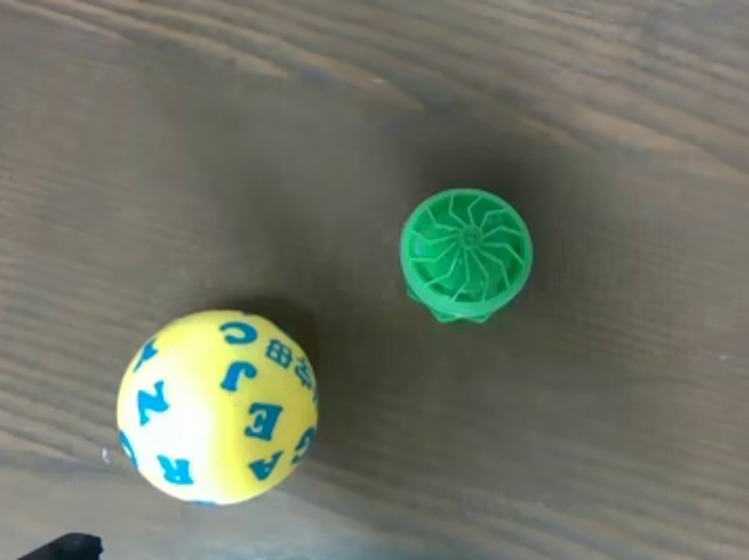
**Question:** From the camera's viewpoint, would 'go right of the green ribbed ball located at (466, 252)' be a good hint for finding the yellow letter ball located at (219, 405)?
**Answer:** no

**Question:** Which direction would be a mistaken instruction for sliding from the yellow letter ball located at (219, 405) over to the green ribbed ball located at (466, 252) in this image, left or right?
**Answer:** left

